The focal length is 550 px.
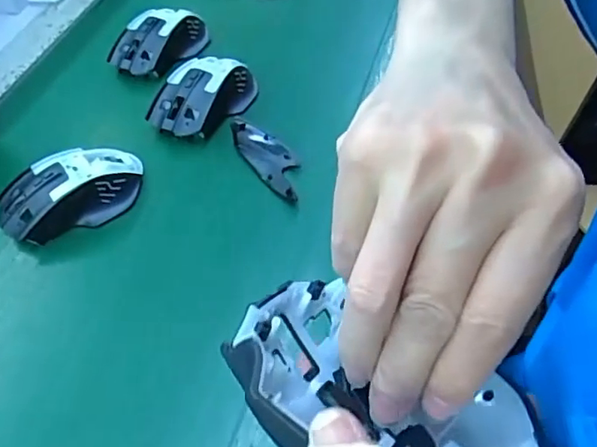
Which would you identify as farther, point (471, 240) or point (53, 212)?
point (53, 212)

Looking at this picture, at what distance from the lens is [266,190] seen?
0.442m

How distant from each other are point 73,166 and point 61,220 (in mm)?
45

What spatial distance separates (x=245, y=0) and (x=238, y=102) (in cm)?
19.9

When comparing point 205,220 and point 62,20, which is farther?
point 62,20

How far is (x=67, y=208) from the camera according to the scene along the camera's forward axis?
0.412 m

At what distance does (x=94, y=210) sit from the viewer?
0.424 m

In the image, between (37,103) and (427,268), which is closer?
(427,268)

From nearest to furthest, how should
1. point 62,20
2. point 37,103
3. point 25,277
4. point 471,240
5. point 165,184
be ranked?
point 471,240
point 25,277
point 165,184
point 37,103
point 62,20

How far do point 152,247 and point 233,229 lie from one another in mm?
65

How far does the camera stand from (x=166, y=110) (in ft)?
1.579

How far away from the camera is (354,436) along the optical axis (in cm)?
14.6

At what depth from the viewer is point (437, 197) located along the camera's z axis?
0.151 metres

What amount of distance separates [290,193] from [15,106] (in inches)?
11.79

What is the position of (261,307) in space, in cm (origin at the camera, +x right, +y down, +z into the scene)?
(-1.3, 3.0, 19.9)

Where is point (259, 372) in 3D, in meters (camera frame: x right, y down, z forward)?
(-0.012, 0.047, 0.171)

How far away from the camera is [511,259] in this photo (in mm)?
148

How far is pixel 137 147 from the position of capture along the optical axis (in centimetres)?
47.2

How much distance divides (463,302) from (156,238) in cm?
31.6

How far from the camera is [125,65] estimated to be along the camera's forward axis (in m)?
0.531

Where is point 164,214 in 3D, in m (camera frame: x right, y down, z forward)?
(-0.108, -0.007, 0.440)

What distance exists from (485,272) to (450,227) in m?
0.016

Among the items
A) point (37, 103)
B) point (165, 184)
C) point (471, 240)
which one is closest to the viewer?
point (471, 240)
